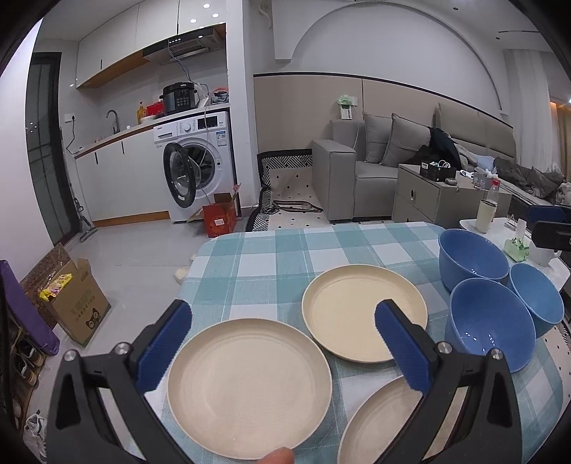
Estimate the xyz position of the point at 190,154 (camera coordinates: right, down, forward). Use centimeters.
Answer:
(-70.1, -62.3, 145.0)

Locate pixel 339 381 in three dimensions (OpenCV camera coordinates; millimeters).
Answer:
(69, 180, 225)

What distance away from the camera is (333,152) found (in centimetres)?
128.2

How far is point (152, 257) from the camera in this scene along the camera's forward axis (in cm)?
130.1

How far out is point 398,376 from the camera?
8.48 inches

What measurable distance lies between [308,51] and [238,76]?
0.901 metres

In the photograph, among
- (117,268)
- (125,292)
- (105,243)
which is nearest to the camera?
(125,292)

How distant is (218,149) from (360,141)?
4.142 feet

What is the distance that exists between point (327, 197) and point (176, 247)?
1.116m

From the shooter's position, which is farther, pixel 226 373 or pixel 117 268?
pixel 117 268

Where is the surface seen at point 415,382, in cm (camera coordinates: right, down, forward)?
(5.3, 5.8, 6.1)

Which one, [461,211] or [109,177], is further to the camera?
[109,177]

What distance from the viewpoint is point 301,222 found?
1598 millimetres

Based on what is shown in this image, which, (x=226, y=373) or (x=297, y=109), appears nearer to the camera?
(x=226, y=373)

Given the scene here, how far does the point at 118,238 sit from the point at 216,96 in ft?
4.850

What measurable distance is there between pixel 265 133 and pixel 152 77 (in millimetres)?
1459

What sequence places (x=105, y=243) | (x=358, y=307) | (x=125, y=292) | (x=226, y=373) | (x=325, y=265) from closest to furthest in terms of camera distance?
(x=226, y=373) < (x=358, y=307) < (x=325, y=265) < (x=125, y=292) < (x=105, y=243)

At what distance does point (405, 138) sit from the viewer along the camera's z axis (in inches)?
56.64

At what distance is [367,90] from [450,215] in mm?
1585

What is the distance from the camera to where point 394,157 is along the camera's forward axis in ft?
5.156

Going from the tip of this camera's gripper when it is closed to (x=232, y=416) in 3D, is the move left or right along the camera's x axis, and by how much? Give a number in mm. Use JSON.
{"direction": "left", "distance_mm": 60}

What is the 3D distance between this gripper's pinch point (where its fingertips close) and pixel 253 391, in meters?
0.181

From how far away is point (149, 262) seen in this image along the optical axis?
4.114 feet

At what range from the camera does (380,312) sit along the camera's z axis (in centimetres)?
10.6

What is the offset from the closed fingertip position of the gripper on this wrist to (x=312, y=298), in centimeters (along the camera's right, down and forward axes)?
(4.6, 6.4, 20.9)

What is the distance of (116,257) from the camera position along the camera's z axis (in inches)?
51.54

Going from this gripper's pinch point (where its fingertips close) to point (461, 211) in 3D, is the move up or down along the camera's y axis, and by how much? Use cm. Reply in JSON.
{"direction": "up", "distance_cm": 16.2}
